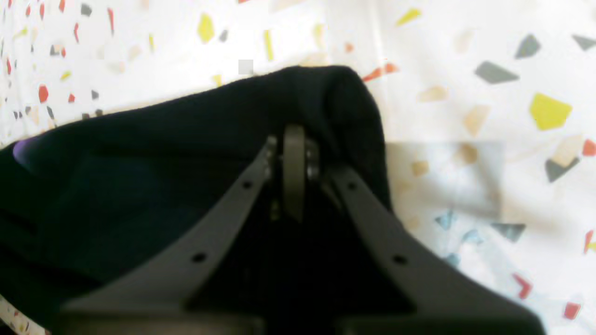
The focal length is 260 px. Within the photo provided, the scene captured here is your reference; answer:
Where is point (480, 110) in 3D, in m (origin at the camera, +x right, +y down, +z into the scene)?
(0.060, -0.019, 0.083)

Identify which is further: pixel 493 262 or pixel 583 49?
pixel 493 262

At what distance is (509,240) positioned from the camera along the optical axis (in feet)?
0.295

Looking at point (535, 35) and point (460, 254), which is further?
point (460, 254)

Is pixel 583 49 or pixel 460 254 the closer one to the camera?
pixel 583 49

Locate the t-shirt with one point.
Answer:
(139, 153)

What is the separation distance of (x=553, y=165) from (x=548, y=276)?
4.0cm

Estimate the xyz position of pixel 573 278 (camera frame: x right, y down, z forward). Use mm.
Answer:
(95, 38, 86)

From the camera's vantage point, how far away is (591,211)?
0.080m

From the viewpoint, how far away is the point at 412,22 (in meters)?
0.084

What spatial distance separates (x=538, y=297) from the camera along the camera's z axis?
0.299 feet

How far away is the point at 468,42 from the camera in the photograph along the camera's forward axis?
0.080m

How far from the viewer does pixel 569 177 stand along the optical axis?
3.13 inches

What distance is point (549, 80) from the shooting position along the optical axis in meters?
0.076

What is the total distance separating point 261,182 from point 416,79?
0.064 meters

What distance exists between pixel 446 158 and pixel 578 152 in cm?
3.6

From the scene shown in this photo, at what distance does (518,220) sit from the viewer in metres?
0.087
